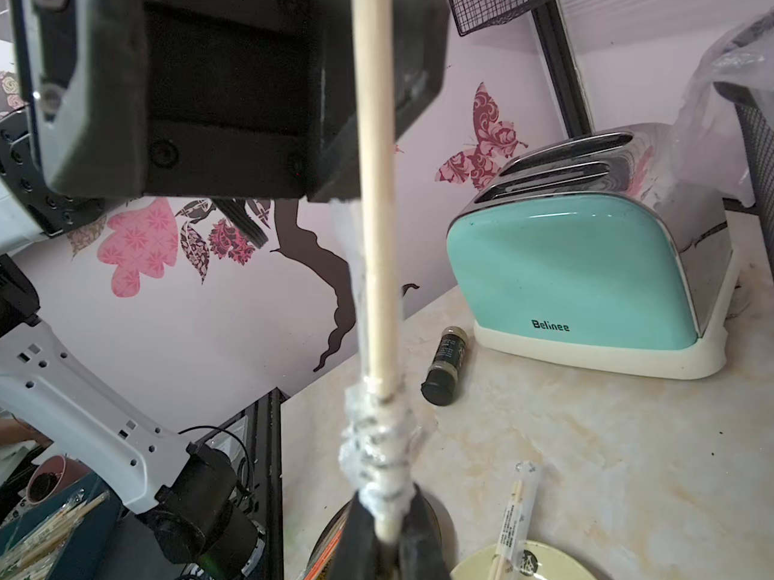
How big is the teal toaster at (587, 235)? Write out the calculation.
True size ≈ 24.6 cm
Edge pixels: (564, 142), (622, 372)
Size in pixels = √((622 − 564)² + (372 − 142)²) = 237 px
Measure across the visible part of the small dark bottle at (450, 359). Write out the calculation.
True size ≈ 11.2 cm
Edge pixels: (432, 403), (463, 330)
Size in pixels = √((463 − 432)² + (403 − 330)²) = 79 px
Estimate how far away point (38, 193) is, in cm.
21.9
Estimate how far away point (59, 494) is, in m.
0.686
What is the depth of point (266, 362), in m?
0.763
